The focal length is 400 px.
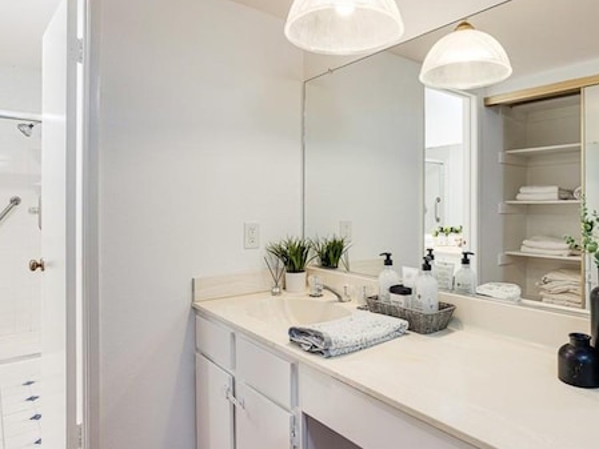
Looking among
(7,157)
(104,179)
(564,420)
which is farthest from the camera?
(7,157)

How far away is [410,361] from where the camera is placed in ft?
3.48

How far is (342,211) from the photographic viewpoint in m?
2.00

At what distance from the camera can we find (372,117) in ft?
6.21

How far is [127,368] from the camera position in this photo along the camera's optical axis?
5.41 ft

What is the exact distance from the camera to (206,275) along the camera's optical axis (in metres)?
1.81

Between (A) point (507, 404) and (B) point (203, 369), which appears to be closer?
(A) point (507, 404)

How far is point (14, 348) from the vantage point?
10.8ft

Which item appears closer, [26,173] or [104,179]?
[104,179]

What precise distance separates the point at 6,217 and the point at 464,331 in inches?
138

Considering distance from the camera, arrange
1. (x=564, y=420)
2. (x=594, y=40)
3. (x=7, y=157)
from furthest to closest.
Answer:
(x=7, y=157), (x=594, y=40), (x=564, y=420)

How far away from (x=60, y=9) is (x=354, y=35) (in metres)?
1.28

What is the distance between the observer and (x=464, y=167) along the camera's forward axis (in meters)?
1.42

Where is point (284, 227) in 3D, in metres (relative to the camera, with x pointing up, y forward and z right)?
(-0.01, 2.04, -0.06)

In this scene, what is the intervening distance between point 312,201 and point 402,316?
2.87 ft

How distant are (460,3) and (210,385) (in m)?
1.73

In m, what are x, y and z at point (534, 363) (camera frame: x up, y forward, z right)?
(-0.37, 1.01, 0.63)

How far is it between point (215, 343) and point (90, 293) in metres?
0.49

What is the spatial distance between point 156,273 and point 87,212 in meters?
0.34

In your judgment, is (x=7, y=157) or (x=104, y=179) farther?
(x=7, y=157)

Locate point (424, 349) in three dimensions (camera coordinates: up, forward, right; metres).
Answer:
(-0.36, 1.14, 0.37)

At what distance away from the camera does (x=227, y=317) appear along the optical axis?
1526 millimetres

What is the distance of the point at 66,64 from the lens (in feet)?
5.24
